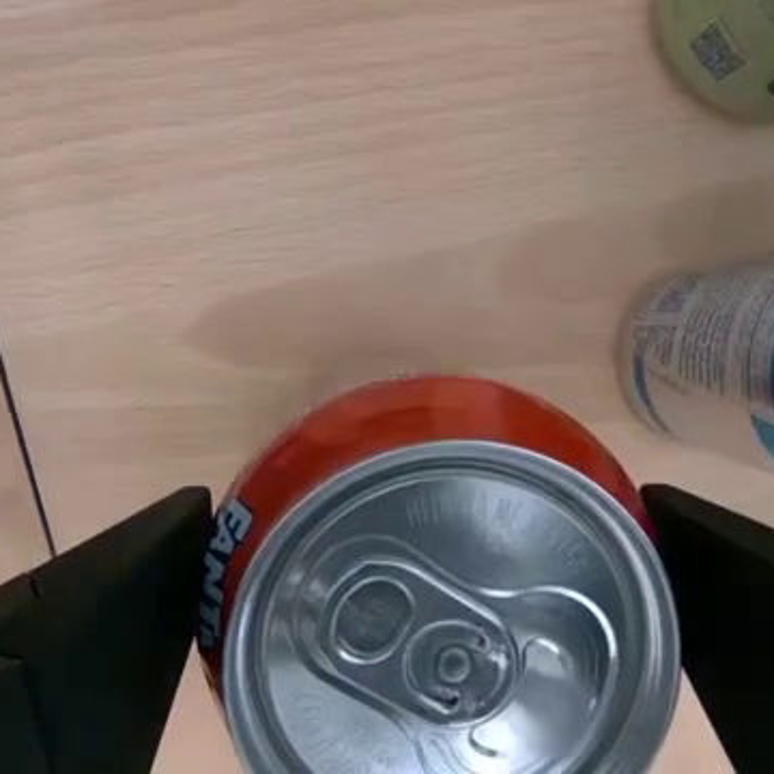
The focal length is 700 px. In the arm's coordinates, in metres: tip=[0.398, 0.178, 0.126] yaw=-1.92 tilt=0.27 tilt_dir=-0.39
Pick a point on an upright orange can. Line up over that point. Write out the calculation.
Upright orange can: at (424, 592)
Spot straight below the gripper: (434, 510)
Offset right in the picture ~ -0.003 m
Offset up in the picture ~ -0.004 m
Picture right, in the arm's axes = (cos(yaw), sin(yaw)) = (cos(-1.92), sin(-1.92)) = (-0.342, -0.940)
Picture up, in the arm's axes = (-sin(yaw), cos(yaw)) = (0.940, -0.342)
Move = offset right * picture right + offset up * picture up = -0.003 * (-0.342, -0.940) + (-0.004) * (0.940, -0.342) = (-0.003, 0.004) m
Target = tip + move = (0.398, 0.178) + (-0.003, 0.004) = (0.395, 0.182) m
Length of the move = sqrt((-0.003)**2 + 0.004**2) = 0.005 m
Lined up to begin with (within 0.02 m)? 0.005 < 0.02, so yes
